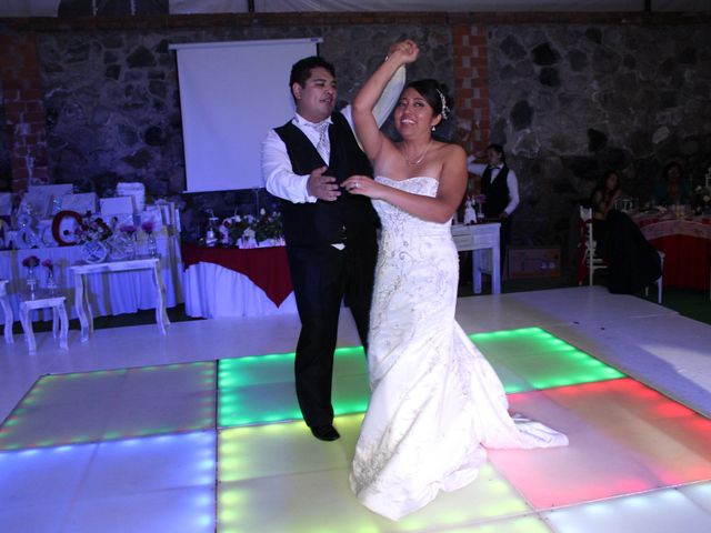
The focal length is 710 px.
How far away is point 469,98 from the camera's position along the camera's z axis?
8.58m

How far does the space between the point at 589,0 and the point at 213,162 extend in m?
4.98

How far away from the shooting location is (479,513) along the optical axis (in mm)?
2621

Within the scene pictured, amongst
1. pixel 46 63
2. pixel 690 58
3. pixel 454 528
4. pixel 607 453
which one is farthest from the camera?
pixel 690 58

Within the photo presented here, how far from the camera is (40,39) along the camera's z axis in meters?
7.67

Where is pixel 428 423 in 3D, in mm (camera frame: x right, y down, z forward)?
(280, 606, 2734)

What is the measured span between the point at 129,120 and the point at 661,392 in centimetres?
628

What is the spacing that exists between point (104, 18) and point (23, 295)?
372cm

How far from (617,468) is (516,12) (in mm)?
6856

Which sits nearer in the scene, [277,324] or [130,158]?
[277,324]

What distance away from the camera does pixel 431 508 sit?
8.79 ft

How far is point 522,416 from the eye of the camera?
11.4 ft

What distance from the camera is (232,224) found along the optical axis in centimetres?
650

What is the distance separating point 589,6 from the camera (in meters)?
8.73

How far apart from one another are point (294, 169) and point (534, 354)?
2.31 m

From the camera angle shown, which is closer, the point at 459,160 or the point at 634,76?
the point at 459,160

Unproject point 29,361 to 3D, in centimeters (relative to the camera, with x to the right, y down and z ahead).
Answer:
(-236, 69, 512)

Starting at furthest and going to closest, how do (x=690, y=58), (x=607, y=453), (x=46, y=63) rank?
(x=690, y=58)
(x=46, y=63)
(x=607, y=453)

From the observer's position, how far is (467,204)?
701 centimetres

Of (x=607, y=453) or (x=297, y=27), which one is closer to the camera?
(x=607, y=453)

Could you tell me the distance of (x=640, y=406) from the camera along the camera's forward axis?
361 centimetres

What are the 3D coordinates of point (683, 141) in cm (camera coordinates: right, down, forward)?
(423, -161, 914)

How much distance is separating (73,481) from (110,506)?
0.35 metres
